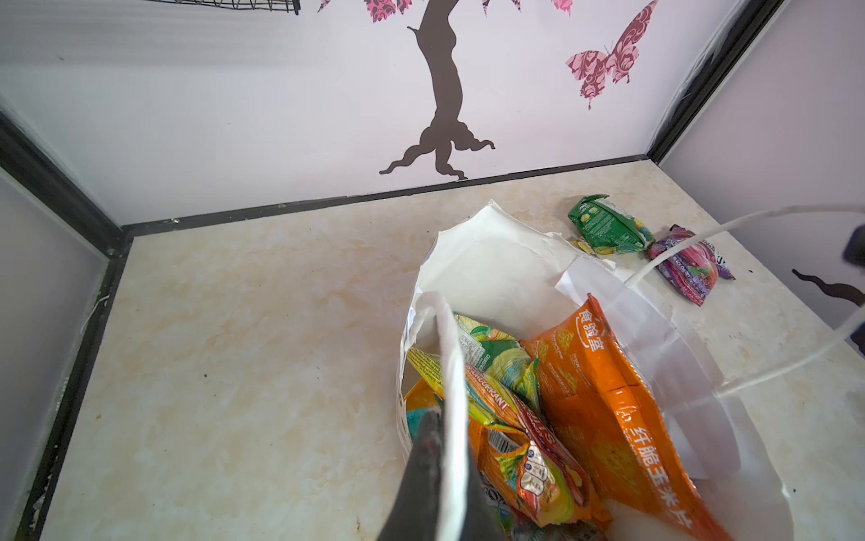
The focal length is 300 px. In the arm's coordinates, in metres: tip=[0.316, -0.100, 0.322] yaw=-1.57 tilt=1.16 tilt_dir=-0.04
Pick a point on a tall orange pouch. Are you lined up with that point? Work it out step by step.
Tall orange pouch: pixel (599, 406)
Where the gripper would land, going straight down: (411, 500)
Offset right in the picture ≈ 0.122 m
Offset up in the picture ≈ 0.037 m
Picture right, in the arm's axes = (cos(yaw), sin(yaw)) = (cos(-1.57), sin(-1.57)) = (0.001, -1.000)
Picture up, in the arm's axes = (-sin(yaw), cos(yaw)) = (1.000, 0.001)
Move = offset right · picture right + offset up · picture up = 0.122 · (0.001, -1.000) + 0.037 · (1.000, 0.001) = (0.037, -0.122) m
New position = tip + move = (0.316, -0.100) + (0.037, -0.122) = (0.353, -0.222) m
Length of the move = √(0.037² + (-0.122)²) = 0.127 m
Lined up (within 0.02 m)? 0.127 ≥ 0.02, so no
